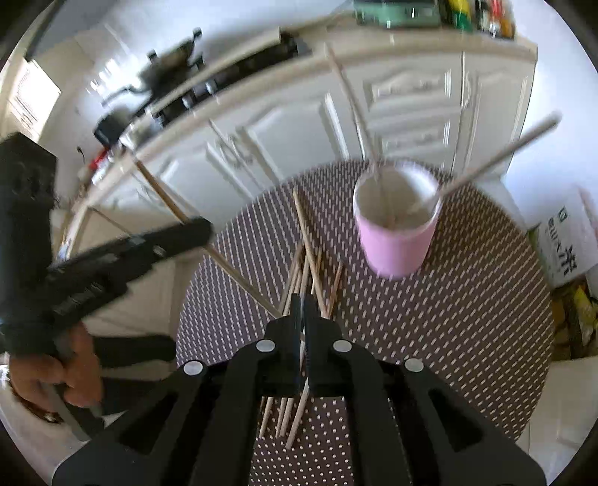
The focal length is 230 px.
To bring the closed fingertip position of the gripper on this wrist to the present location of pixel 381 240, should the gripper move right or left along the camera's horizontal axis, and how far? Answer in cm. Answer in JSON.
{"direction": "right", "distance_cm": 6.9}

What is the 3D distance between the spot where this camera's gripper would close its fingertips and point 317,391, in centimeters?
6.7

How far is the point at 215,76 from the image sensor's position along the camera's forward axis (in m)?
0.559

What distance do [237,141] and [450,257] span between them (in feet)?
2.185

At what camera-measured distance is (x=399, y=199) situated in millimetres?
213

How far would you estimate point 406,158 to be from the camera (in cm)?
76.5

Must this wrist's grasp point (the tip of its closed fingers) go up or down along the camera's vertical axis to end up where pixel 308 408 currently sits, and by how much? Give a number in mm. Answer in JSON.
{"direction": "down", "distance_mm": 157}

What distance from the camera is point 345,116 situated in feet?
2.013

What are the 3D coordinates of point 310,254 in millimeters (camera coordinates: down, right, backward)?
(14, 16, -310)

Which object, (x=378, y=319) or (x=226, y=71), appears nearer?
(x=378, y=319)

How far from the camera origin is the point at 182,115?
2.009 feet

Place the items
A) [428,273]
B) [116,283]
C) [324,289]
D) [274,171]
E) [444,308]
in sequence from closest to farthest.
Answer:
[116,283] < [444,308] < [428,273] < [324,289] < [274,171]

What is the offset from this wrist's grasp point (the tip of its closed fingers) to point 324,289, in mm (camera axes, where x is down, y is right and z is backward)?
(20, 32, -156)

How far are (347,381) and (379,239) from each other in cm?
14.4

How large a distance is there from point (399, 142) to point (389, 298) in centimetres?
66.6

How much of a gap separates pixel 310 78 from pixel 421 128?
418 mm

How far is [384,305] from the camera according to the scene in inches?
9.81

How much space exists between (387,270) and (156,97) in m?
0.895

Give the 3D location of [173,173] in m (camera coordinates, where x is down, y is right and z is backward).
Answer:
(-0.261, -0.465, -0.737)

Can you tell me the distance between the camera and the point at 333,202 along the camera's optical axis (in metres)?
0.341

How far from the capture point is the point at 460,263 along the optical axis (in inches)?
9.17

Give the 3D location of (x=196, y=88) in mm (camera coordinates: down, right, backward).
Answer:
(-512, -337, -576)

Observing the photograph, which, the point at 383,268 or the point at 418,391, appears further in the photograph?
the point at 383,268

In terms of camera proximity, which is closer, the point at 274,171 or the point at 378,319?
the point at 378,319

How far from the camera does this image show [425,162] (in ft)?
2.564

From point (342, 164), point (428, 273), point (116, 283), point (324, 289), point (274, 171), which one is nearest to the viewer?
point (116, 283)

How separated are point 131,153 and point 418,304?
3.412 feet
